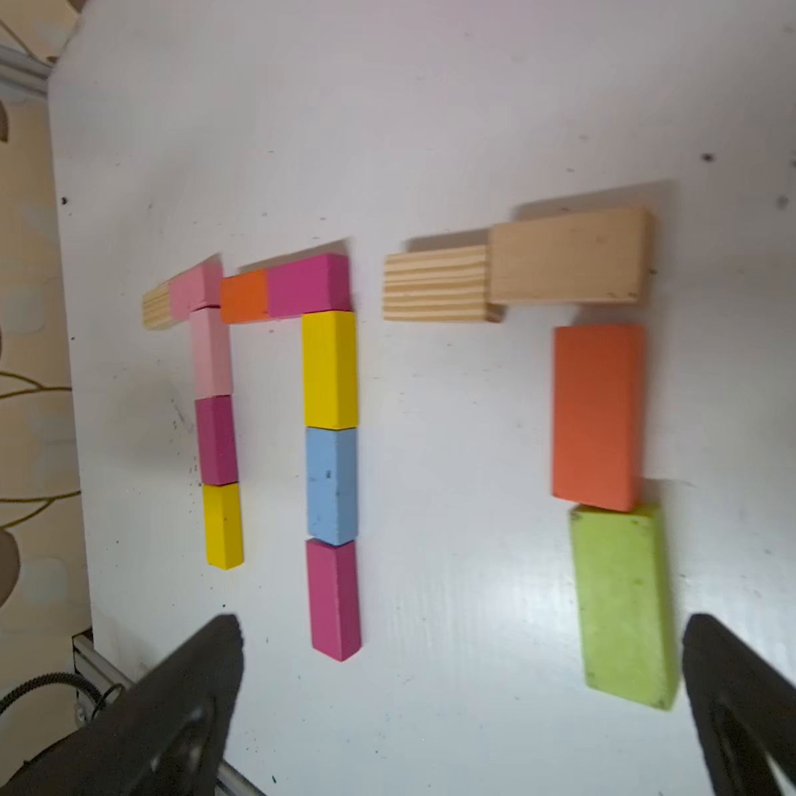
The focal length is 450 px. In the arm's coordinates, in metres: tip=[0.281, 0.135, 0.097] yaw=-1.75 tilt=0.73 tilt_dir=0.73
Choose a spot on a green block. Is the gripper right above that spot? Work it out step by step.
Green block: at (624, 598)
Spot straight below the gripper: (590, 533)
Error right in the image: about 0.012 m
Error up in the image: about -0.019 m
Image right, in the arm's axes = (cos(yaw), sin(yaw)) = (cos(-1.75), sin(-1.75)) = (-0.178, -0.984)
Image up, in the arm's axes = (-sin(yaw), cos(yaw)) = (0.984, -0.178)
Move = error right * image right + error up * image up = 0.012 * (-0.178, -0.984) + (-0.019) * (0.984, -0.178) = (-0.021, -0.008) m
Goal = tip + move = (0.281, 0.135) + (-0.021, -0.008) = (0.260, 0.127) m
Distance to move = sqrt((-0.021)^2 + (-0.008)^2) = 0.022 m
Lined up (within 0.02 m)? 0.022 >= 0.02, so no
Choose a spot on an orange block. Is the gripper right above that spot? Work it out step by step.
Orange block: at (594, 412)
Spot straight below the gripper: (590, 533)
Error right in the image: about 0.001 m
Error up in the image: about 0.041 m
Image right, in the arm's axes = (cos(yaw), sin(yaw)) = (cos(-1.75), sin(-1.75)) = (-0.178, -0.984)
Image up, in the arm's axes = (-sin(yaw), cos(yaw)) = (0.984, -0.178)
Move = error right * image right + error up * image up = 0.001 * (-0.178, -0.984) + 0.041 * (0.984, -0.178) = (0.040, -0.008) m
Goal = tip + move = (0.281, 0.135) + (0.040, -0.008) = (0.321, 0.127) m
Distance to move = sqrt(0.040^2 + (-0.008)^2) = 0.041 m
Lined up (within 0.02 m)? 0.041 >= 0.02, so no
